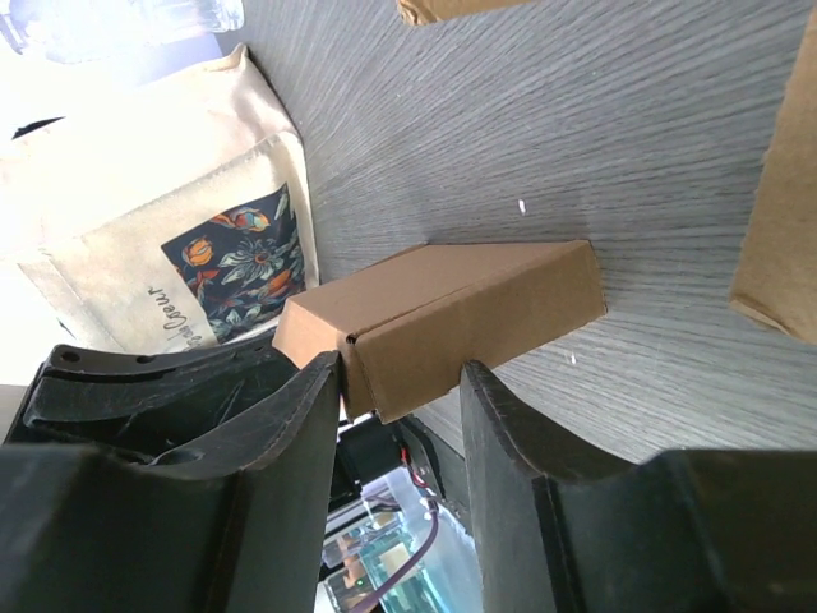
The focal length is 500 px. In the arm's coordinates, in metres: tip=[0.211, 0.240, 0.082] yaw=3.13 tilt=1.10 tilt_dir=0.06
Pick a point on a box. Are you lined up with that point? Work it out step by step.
Box: pixel (438, 307)
Spot straight below the gripper: (584, 286)
Error right in the image ≈ -0.004 m
Error up in the image ≈ 0.016 m (as if seen from straight overhead; perspective puts the point's pixel below the landing spot)
Image right, in the arm's axes = (cos(yaw), sin(yaw)) = (cos(3.13), sin(3.13)) = (-1.000, 0.012)
Image up, in the arm's axes = (-sin(yaw), cos(yaw)) = (-0.012, -1.000)
Move = error right * image right + error up * image up = -0.004 * (-1.000, 0.012) + 0.016 * (-0.012, -1.000) = (0.004, -0.016) m
Goal = tip + move = (0.211, 0.240) + (0.004, -0.016) = (0.215, 0.224) m
Distance to move = sqrt(0.004^2 + (-0.016)^2) = 0.016 m
Lined up (within 0.02 m)? 0.016 < 0.02, so yes
